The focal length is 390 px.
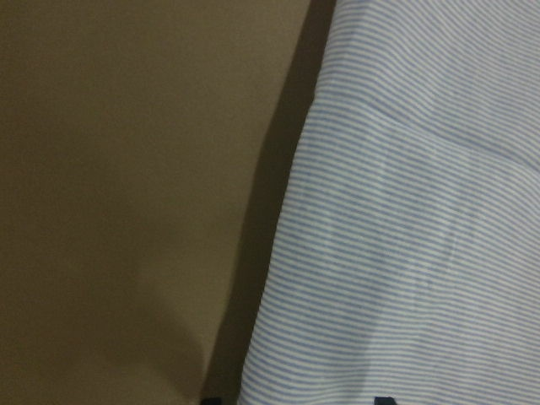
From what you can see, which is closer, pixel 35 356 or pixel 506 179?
pixel 35 356

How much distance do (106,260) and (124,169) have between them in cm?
3.4

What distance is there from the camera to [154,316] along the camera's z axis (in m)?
0.15

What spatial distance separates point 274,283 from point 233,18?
0.339ft

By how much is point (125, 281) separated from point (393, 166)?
113mm

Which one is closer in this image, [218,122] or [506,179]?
[218,122]

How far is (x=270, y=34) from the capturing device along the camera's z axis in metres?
0.16

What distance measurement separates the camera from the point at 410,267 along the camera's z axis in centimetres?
16.2

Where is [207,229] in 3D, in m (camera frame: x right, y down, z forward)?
(-0.025, 0.010, 0.154)

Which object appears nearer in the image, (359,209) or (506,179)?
(359,209)

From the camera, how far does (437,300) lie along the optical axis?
0.17 metres

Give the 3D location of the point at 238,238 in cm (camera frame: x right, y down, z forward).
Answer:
(-1.3, 1.3, 15.8)

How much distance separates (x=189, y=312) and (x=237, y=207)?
0.04 metres

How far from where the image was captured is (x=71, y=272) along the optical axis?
0.14 meters

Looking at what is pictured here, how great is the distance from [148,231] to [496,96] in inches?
6.55

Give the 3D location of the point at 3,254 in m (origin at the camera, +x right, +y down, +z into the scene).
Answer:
(-0.091, 0.017, 0.134)

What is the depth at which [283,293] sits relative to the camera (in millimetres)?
147

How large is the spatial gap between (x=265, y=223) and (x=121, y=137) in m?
0.06

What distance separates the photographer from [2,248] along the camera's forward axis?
13.4cm

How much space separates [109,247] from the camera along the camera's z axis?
5.67 inches

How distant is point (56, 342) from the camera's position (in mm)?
140
